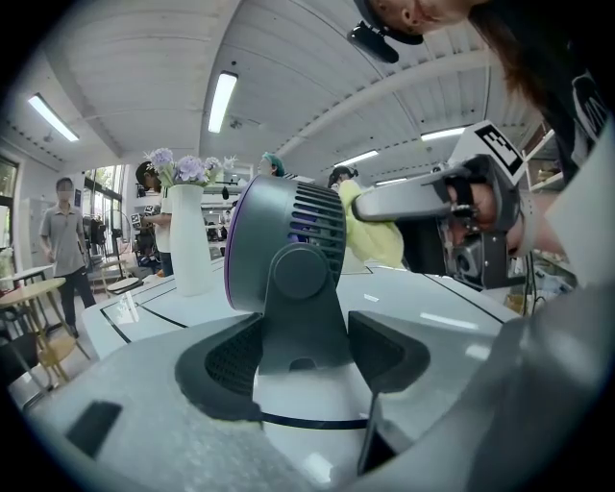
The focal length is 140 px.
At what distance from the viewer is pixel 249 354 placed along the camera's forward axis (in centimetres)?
7.0

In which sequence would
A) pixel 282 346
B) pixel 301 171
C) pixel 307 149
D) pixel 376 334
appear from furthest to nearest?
pixel 301 171, pixel 307 149, pixel 282 346, pixel 376 334

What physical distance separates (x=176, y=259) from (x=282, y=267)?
0.314 m

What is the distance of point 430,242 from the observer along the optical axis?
0.127m

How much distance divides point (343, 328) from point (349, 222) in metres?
0.086

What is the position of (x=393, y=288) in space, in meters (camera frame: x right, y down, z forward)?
(0.183, 0.100, 0.275)

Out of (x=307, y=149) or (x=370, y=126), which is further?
(x=307, y=149)

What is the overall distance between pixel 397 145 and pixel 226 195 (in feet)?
13.607

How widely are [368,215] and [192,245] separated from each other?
0.330m

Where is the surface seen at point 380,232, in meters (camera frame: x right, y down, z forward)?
(0.061, -0.008, 0.114)

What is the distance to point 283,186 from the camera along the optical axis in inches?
4.24

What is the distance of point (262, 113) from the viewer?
1.952m

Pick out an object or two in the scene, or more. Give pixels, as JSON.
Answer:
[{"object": "person", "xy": [63, 239]}]

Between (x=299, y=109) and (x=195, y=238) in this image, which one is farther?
(x=299, y=109)

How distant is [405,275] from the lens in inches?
13.21

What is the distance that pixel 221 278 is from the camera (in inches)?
14.94

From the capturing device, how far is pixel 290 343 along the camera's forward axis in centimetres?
8.8

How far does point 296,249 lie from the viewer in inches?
3.21
